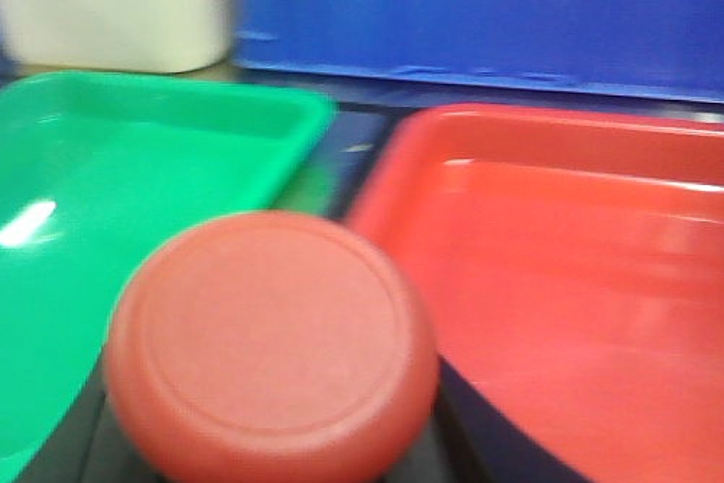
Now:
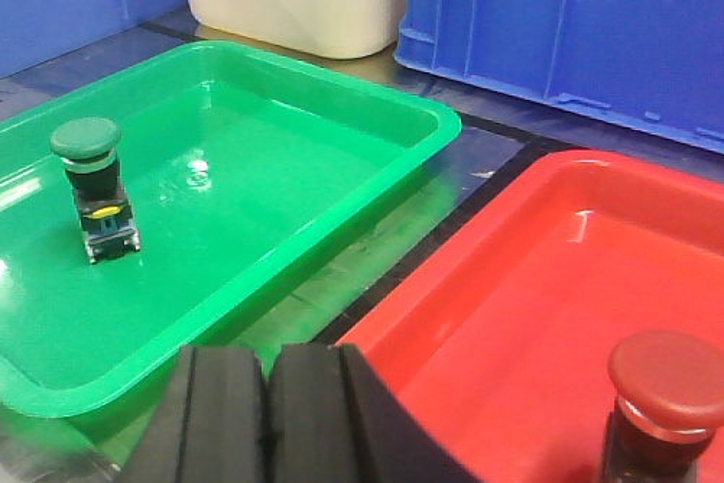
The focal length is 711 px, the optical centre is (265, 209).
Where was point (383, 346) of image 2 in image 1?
hidden
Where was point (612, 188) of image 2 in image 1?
[479, 136]
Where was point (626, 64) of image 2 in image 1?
[455, 27]
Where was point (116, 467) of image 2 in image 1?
out of view
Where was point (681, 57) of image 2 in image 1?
[502, 12]
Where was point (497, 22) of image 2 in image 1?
[332, 9]
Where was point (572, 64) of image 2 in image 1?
[408, 36]
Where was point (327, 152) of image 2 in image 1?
[202, 160]
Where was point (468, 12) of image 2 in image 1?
[302, 4]
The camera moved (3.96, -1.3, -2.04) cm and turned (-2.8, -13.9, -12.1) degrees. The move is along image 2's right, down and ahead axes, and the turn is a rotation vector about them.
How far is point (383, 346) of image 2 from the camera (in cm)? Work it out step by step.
In image 1: hidden, so can't triangulate
Depth: about 30.6 cm
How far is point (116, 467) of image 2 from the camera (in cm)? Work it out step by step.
In image 1: out of view, so can't triangulate
Depth: about 28.3 cm
